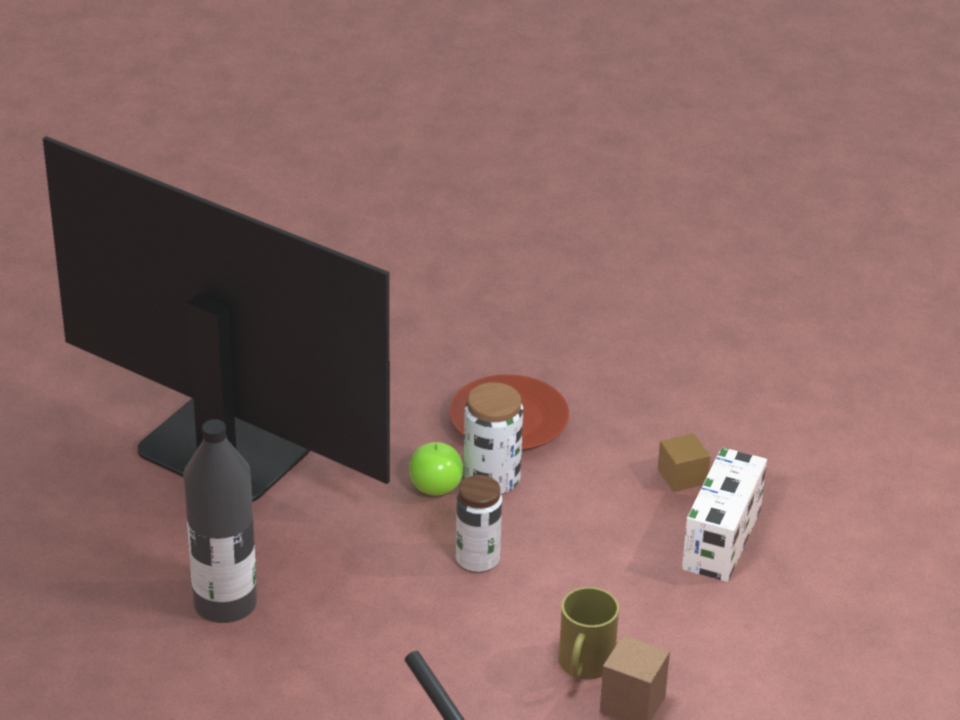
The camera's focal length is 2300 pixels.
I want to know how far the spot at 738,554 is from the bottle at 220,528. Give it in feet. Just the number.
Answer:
2.4
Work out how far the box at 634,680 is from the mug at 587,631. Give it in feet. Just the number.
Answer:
0.3
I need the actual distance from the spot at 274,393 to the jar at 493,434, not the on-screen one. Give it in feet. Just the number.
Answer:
1.0
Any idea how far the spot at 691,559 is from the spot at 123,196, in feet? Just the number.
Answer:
3.1
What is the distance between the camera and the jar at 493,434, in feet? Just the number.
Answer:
10.8
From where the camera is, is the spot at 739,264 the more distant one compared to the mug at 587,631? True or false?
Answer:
true
